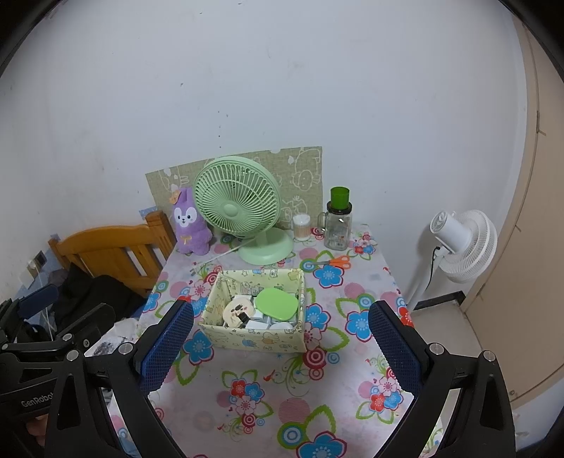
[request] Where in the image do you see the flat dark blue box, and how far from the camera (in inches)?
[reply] I don't see any flat dark blue box in this image.
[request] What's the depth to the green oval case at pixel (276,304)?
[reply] It's 17.7 inches away.
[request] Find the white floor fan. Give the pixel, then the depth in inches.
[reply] (461,246), 22.3 inches
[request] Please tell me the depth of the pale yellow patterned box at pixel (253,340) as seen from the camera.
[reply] Roughly 14.6 inches from the viewpoint.
